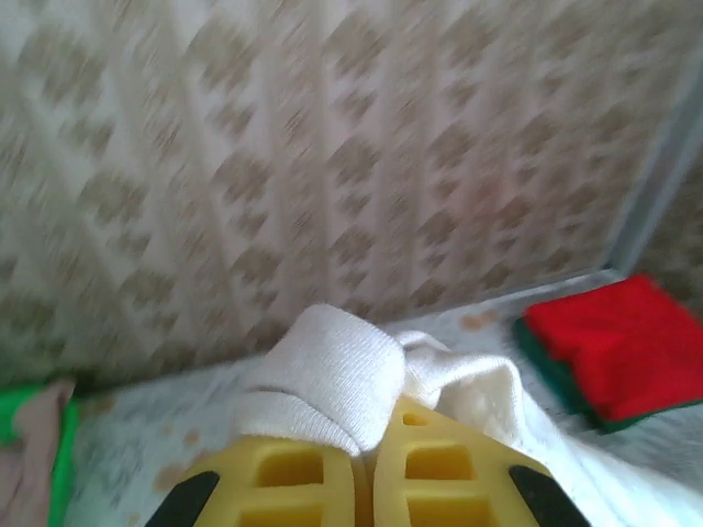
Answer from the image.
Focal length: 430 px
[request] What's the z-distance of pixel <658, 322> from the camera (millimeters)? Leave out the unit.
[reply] 639
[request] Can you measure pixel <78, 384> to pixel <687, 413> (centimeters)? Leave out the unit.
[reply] 87
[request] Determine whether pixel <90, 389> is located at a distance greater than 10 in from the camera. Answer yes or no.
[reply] yes
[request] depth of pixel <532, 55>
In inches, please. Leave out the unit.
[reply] 21
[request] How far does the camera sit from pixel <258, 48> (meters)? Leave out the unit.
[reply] 0.43
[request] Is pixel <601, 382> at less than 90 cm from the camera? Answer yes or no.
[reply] yes
